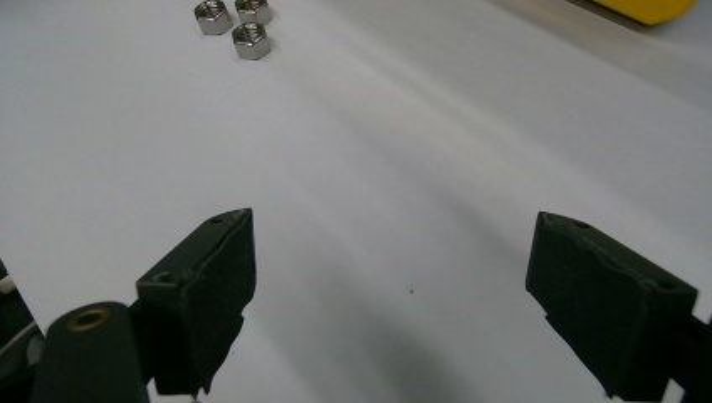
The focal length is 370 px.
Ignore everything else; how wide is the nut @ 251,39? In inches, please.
0.8 in.
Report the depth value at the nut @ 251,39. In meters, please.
0.228 m.
